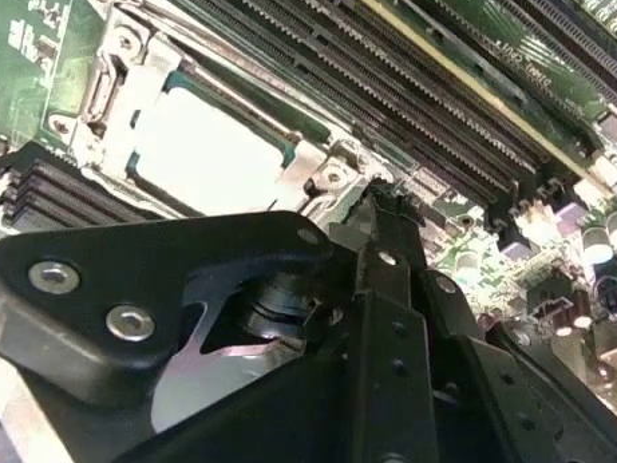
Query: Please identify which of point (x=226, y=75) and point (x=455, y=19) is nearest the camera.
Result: Point (x=455, y=19).
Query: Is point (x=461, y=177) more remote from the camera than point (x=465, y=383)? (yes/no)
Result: Yes.
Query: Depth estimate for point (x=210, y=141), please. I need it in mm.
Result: About 164mm.
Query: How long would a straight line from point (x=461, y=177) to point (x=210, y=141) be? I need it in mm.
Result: About 76mm.
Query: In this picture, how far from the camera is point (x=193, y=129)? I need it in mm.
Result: About 163mm.
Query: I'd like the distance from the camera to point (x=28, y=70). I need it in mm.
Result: About 174mm.
